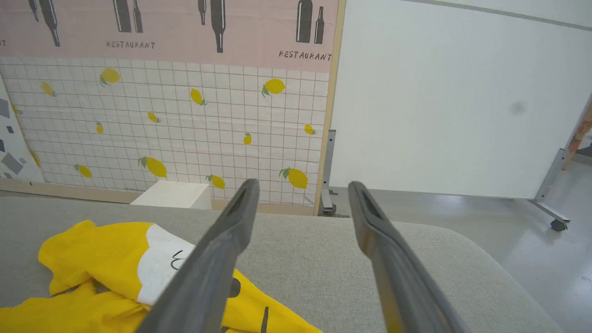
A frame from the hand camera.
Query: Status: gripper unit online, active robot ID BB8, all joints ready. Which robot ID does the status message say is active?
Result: The active robot ID is BB8.
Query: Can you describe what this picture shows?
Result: A gripper's two fingers reach over a grey table with a crumpled yellow and white cloth on it, in front of a lemon-patterned panel and a whiteboard on wheels.
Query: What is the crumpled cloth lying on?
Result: The crumpled cloth is lying on a grey tabletop.
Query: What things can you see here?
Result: Yellow and white cloth, grey table, white box, lemon-patterned panel, whiteboard, gripper fingers
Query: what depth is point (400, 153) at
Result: about 100.7 cm
